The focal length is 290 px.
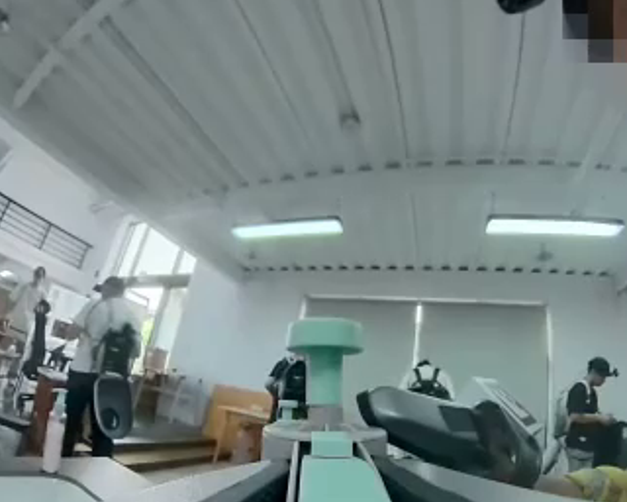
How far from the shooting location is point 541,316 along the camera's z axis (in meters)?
3.440

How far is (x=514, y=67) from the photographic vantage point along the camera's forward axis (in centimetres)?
152.6

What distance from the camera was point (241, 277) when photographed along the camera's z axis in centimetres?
517.1

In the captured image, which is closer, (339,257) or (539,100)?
(539,100)

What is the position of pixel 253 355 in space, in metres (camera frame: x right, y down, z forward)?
(-0.981, 1.676, 4.515)

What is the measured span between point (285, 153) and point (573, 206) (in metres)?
2.743

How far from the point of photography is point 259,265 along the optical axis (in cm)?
502.1

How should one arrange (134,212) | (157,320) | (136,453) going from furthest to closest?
(157,320), (134,212), (136,453)

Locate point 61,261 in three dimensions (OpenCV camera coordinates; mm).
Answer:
(-6835, 5, 6741)

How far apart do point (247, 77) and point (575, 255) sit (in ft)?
13.051

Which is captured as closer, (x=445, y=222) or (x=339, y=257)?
(x=445, y=222)

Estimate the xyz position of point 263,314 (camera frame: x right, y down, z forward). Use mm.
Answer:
(-836, 1044, 4789)

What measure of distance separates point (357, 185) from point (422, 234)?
1.204m

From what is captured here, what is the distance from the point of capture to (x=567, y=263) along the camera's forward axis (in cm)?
315.8

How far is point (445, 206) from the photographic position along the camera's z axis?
9.385 feet

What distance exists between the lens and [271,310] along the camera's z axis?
15.644 ft

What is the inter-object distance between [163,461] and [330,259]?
3.441 meters

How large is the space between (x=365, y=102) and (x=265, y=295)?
359.4cm

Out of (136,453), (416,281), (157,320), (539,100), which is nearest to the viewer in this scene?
(539,100)

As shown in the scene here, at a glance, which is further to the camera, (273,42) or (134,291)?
(134,291)

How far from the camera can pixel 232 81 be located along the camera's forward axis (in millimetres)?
2033

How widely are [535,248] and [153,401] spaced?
6.322 metres

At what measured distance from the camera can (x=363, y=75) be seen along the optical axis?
186.0 centimetres
